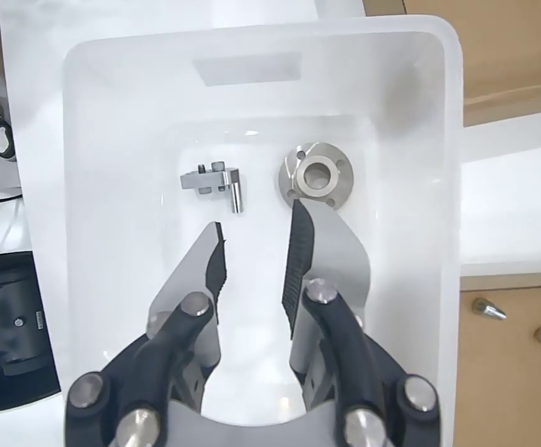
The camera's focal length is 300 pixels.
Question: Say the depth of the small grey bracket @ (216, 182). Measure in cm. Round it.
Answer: I'd estimate 23 centimeters.

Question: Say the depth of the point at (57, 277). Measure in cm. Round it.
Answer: I'd estimate 26 centimeters.

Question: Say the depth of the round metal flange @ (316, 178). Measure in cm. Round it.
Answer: I'd estimate 23 centimeters.

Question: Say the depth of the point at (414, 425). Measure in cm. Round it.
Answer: I'd estimate 6 centimeters.

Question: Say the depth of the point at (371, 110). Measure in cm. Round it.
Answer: I'd estimate 22 centimeters.

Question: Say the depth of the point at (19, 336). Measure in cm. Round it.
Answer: I'd estimate 60 centimeters.

